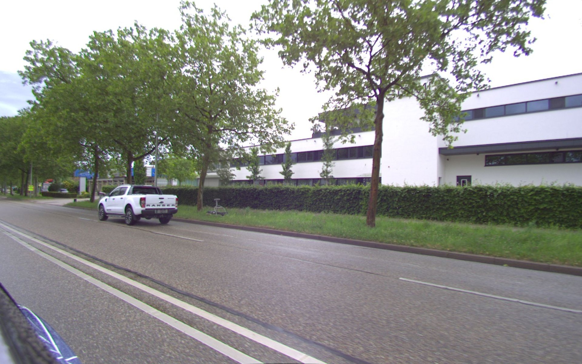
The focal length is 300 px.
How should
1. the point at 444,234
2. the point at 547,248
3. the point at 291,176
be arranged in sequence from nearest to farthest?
the point at 547,248, the point at 444,234, the point at 291,176

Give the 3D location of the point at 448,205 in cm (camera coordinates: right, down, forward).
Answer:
(731, 107, 1365)

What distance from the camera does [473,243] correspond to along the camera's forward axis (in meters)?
8.20

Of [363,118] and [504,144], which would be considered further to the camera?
[504,144]

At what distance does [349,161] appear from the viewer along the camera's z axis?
1319 inches

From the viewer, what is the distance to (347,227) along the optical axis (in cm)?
1108

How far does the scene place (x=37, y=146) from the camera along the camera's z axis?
25.7 metres

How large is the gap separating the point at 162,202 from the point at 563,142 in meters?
25.2

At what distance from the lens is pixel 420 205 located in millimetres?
14310

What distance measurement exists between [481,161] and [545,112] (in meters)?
5.30

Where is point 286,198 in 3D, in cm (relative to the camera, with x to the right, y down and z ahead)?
(-2, 112, 1971)

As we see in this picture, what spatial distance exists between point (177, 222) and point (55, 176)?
4786 cm

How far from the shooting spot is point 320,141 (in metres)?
36.2

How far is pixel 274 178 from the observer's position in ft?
135

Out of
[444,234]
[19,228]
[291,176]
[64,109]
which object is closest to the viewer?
[444,234]

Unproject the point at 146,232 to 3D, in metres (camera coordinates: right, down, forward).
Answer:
(-5.16, 1.85, 11.17)

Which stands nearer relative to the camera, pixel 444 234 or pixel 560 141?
pixel 444 234

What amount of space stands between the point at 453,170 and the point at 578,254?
21307 millimetres

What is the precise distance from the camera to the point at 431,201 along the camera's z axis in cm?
1403

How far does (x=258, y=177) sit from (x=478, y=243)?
36.4m

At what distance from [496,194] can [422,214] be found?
302cm

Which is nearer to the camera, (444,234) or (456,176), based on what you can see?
(444,234)

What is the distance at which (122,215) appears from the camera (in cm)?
1386
